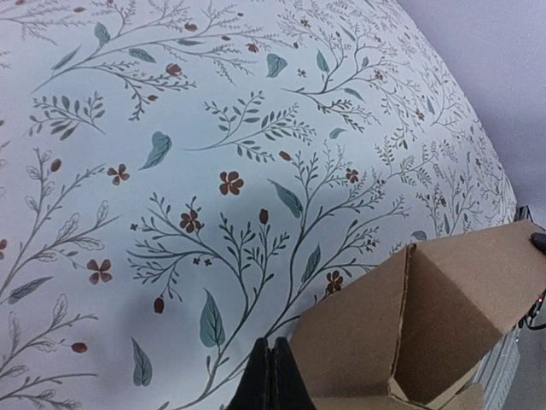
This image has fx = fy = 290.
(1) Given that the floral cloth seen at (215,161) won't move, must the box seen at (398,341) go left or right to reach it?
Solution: left
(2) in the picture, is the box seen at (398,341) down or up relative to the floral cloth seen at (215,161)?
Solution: down
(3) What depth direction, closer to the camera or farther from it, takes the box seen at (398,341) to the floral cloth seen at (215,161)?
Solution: farther
